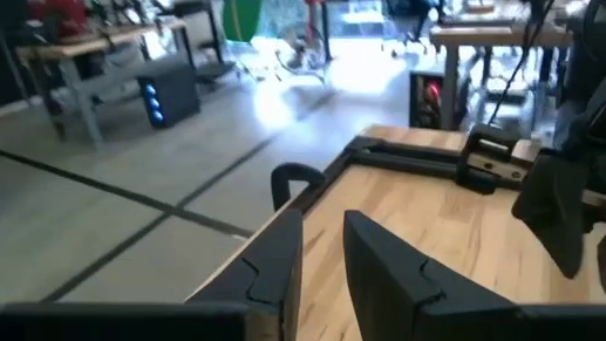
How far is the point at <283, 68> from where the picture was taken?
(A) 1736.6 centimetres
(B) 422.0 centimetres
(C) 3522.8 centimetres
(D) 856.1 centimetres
B
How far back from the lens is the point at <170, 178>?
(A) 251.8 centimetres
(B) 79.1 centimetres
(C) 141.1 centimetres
A
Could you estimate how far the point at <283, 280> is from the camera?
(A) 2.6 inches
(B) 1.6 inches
A
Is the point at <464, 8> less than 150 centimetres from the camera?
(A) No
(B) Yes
A
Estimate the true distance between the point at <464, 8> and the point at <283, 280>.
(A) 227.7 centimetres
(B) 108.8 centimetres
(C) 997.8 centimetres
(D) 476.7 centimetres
A
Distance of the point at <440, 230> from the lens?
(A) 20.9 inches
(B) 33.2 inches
A
